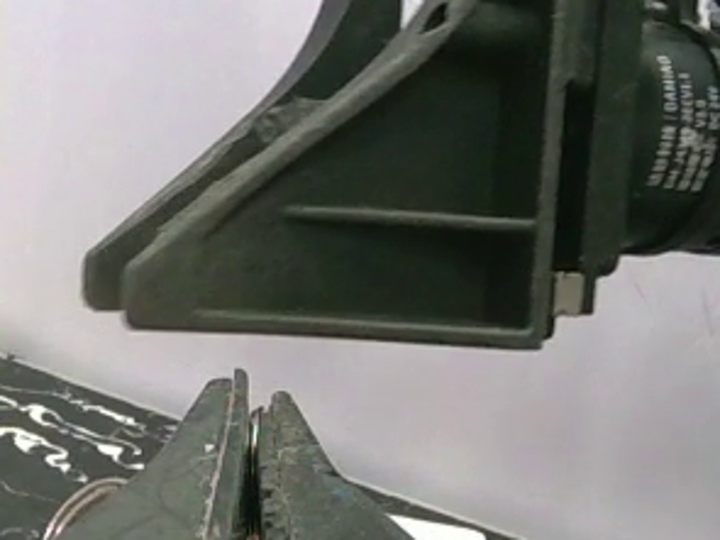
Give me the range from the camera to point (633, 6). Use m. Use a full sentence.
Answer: Point (633, 6) appears at a camera distance of 0.202 meters.
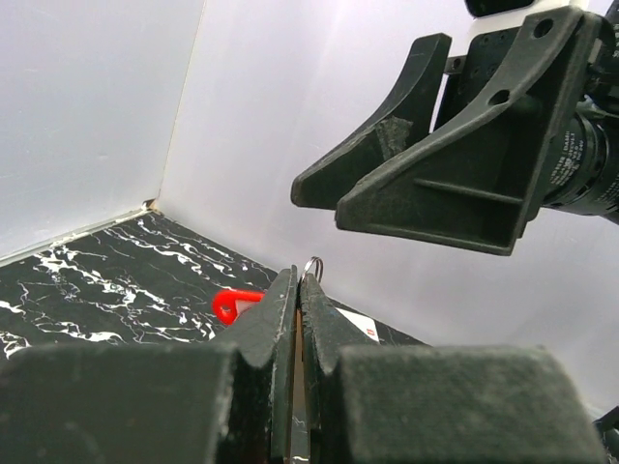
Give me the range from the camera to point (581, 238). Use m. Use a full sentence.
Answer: Point (581, 238) appears at a camera distance of 0.595 meters.
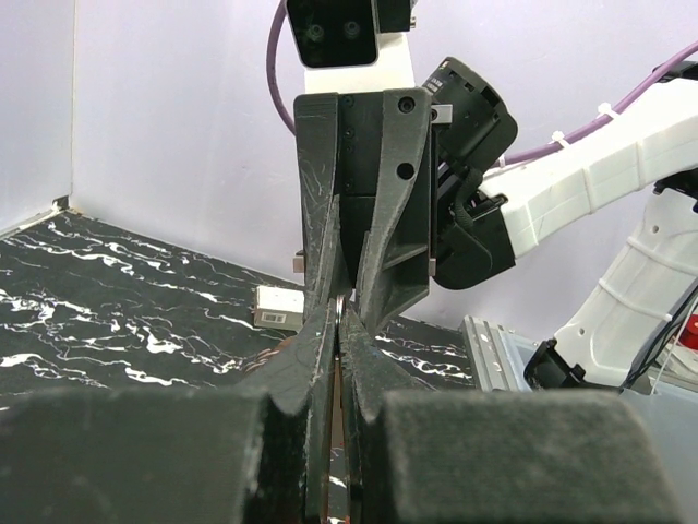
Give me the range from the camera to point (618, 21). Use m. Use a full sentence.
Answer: Point (618, 21) appears at a camera distance of 0.556 meters.
